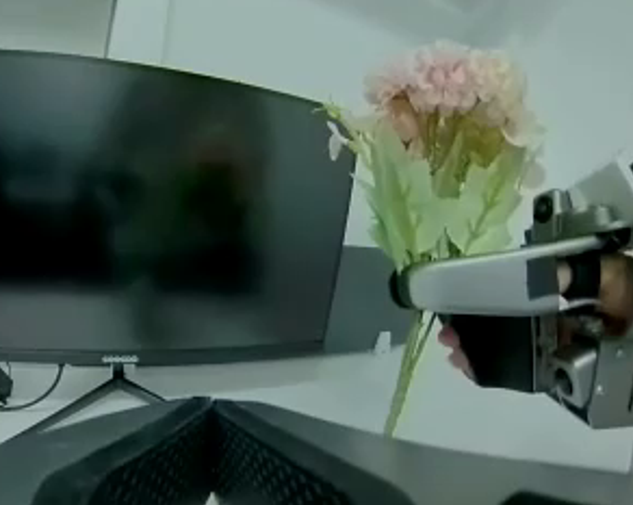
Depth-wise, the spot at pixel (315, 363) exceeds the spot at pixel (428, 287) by 50.3 cm.
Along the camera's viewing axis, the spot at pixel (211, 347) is 40.6 cm out.
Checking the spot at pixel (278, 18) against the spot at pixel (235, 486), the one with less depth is the spot at pixel (235, 486).
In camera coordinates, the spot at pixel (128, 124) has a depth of 28.7 cm.
